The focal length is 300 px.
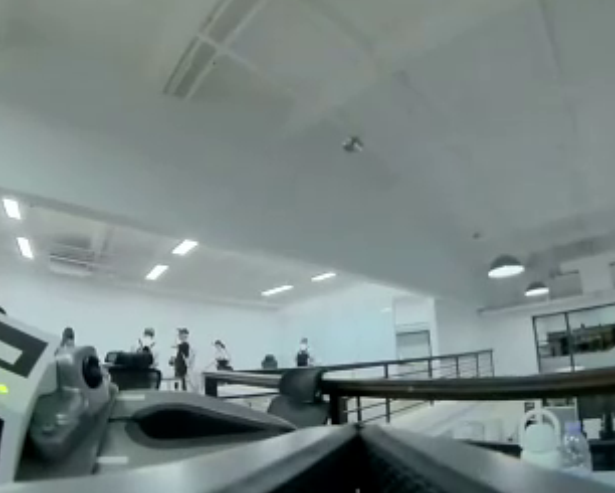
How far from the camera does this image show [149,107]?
8.643ft

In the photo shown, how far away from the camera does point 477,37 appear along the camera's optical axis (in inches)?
82.91

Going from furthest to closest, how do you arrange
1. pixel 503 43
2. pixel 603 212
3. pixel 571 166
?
pixel 603 212, pixel 571 166, pixel 503 43

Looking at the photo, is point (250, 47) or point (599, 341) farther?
point (599, 341)

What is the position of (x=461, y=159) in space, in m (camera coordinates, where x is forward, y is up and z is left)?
(3.527, 1.159, -1.940)

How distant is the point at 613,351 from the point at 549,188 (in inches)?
153.58

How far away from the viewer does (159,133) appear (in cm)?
265.7

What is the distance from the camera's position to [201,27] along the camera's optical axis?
2082 mm

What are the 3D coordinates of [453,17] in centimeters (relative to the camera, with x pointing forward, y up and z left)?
(199.5, 191.7, -109.5)

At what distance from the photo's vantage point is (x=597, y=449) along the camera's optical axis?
19.98 inches

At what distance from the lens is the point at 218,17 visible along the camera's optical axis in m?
1.999

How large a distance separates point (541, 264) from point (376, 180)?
12.940 ft

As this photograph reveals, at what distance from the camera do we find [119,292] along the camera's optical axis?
5763 millimetres

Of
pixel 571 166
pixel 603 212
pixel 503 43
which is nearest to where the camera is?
pixel 503 43

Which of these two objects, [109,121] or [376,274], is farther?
[376,274]

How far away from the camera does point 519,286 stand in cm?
527.5

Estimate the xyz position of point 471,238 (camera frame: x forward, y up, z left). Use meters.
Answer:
(4.988, 0.189, -2.959)

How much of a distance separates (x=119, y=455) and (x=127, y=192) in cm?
273.9

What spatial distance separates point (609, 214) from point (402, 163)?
400.2cm

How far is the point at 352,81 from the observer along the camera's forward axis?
272.5 centimetres

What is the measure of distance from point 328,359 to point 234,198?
3.814 meters

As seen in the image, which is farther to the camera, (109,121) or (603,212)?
(603,212)

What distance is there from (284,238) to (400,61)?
208.0 cm
